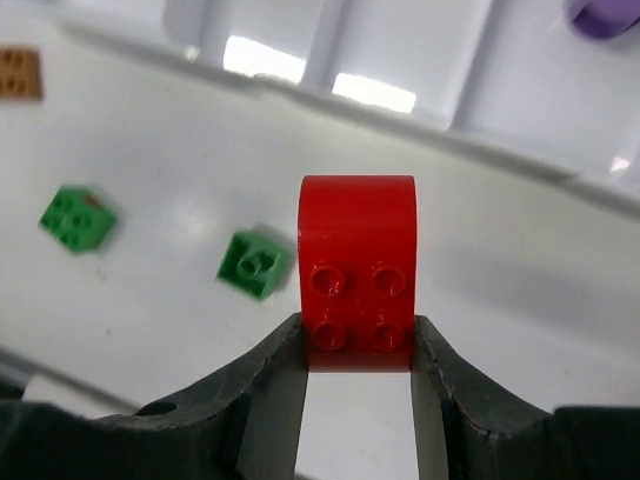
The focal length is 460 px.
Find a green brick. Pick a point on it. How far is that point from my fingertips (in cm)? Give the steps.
Where the fingertips would meet: at (360, 325), depth ≈ 14.9 cm
Green brick: at (75, 218), depth ≈ 28.6 cm
Ahead = object depth − fingertip depth = 28.6 − 14.9 = 13.7 cm
Right of the fingertips ≈ -18.3 cm
Down from the fingertips ≈ -5.0 cm
Distance = √(ahead² + right² + down²) = √(13.7² + (-18.3)² + (-5.0)²) = 23.4 cm
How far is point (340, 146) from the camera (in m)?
0.28
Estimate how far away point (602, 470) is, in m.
0.03
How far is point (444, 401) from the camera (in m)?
0.08
